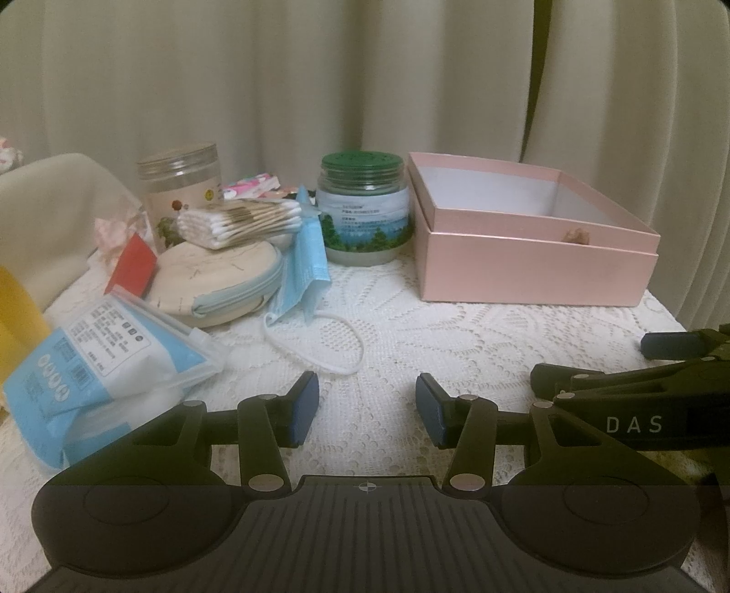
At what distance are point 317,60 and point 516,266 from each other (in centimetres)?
31.7

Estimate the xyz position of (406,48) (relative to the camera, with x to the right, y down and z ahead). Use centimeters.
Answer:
(4.2, -29.7, 31.0)

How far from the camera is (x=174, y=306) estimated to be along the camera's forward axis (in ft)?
0.560

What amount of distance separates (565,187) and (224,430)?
1.234 ft

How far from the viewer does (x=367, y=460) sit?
138 millimetres

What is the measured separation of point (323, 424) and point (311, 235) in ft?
0.401

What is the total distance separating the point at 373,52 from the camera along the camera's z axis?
0.307 metres

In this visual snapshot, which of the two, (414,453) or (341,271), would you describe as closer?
(414,453)

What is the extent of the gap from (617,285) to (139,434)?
11.75 inches

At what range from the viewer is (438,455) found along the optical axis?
0.141 metres

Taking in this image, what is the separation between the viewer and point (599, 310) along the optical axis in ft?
0.749

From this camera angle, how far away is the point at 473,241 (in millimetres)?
201

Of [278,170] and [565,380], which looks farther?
[278,170]

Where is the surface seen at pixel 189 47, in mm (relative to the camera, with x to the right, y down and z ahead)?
(-216, -308, 276)

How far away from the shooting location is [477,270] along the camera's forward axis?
0.214 meters

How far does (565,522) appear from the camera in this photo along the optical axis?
0.044 m

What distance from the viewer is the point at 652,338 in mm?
178

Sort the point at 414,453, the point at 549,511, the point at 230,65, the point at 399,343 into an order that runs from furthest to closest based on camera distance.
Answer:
the point at 230,65
the point at 399,343
the point at 414,453
the point at 549,511

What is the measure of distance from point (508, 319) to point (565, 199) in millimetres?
192

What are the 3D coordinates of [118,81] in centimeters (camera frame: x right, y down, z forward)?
(-32.1, -28.6, 27.2)

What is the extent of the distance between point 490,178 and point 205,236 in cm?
27.8

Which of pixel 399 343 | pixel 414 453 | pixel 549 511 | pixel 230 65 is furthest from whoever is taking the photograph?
pixel 230 65
